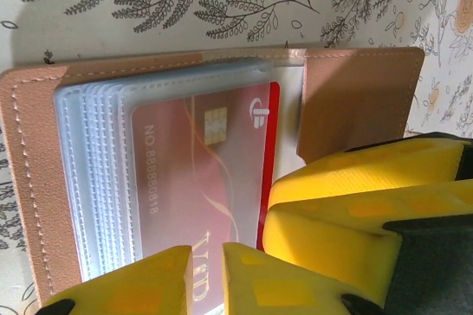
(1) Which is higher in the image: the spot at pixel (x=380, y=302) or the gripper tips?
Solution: The gripper tips are higher in the image.
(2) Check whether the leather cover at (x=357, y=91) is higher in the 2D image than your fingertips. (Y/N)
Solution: Y.
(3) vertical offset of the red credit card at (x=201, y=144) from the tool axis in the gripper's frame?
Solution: Move 3 centimetres up.
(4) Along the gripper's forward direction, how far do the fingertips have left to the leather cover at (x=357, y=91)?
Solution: Estimated 6 centimetres.
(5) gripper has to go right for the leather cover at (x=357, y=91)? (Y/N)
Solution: Y.
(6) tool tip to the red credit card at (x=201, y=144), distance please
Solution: It measures 3 centimetres.
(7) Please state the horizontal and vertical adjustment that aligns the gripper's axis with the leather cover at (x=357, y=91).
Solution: Move the gripper 6 centimetres right and 3 centimetres up.
